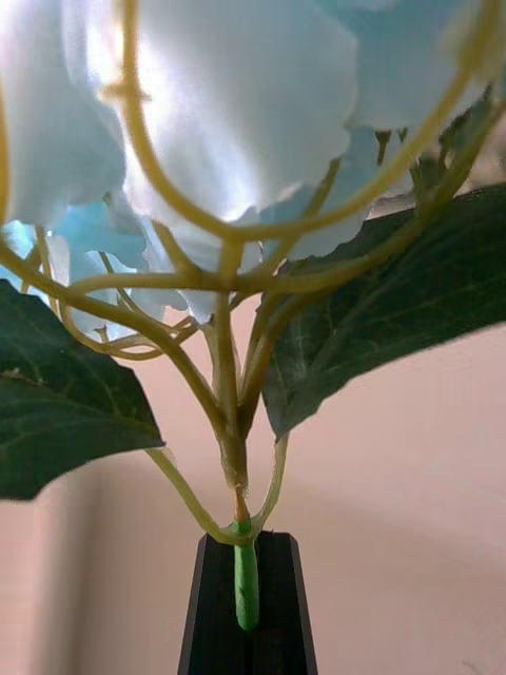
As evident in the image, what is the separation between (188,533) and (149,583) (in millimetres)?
39

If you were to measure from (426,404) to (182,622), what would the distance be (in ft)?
0.632

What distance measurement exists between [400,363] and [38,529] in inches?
9.34

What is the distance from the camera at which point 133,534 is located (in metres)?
0.250

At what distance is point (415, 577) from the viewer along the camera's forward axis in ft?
0.758

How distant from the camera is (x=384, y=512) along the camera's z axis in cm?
23.6

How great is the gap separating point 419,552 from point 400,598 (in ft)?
0.092

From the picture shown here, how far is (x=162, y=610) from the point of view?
9.61 inches

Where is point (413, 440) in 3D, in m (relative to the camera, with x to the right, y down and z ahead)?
(0.094, 0.059, 0.238)

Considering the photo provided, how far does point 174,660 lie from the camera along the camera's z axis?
9.49 inches

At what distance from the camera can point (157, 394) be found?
25.6 cm

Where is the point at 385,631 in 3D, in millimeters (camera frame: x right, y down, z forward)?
(76, 165, 230)

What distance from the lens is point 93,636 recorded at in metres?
0.247

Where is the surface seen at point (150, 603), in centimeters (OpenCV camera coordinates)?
(-6.0, 16.0, 24.5)

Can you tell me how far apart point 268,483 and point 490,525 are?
126mm

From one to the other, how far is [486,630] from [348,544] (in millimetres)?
85

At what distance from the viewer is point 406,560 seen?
0.762 feet

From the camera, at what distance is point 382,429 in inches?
9.46
